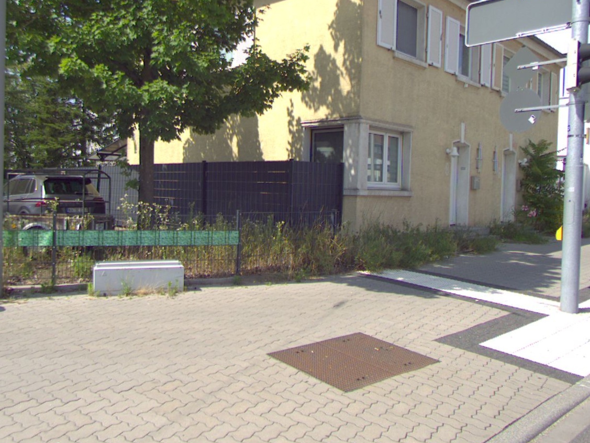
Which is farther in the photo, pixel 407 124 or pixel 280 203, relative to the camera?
pixel 407 124

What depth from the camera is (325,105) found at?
1118 centimetres

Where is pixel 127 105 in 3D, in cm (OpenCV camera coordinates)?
(-298, -199, 889)

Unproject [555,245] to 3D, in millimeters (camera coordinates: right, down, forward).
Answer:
(6442, 537, 14092)

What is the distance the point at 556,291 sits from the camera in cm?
815

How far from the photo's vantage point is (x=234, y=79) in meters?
7.99

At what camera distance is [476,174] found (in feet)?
48.9

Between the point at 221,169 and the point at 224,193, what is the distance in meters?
0.51

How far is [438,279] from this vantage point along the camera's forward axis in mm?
8316

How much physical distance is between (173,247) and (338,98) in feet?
16.6

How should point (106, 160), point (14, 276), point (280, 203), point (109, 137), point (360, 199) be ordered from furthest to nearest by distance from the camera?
point (106, 160)
point (360, 199)
point (280, 203)
point (109, 137)
point (14, 276)

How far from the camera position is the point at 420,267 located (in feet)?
30.8

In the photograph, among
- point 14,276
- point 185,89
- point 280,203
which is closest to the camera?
point 14,276

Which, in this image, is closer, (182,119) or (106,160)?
(182,119)

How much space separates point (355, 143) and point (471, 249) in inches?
138

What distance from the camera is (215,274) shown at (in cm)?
729

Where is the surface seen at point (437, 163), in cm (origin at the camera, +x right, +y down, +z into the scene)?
(343, -138, 1325)

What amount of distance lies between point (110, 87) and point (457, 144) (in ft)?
31.9

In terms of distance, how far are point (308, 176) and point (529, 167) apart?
10461 millimetres

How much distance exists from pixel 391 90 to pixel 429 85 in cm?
170

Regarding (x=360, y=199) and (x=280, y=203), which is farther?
(x=360, y=199)

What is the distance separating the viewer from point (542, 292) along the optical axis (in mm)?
7896

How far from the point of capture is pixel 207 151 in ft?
45.0
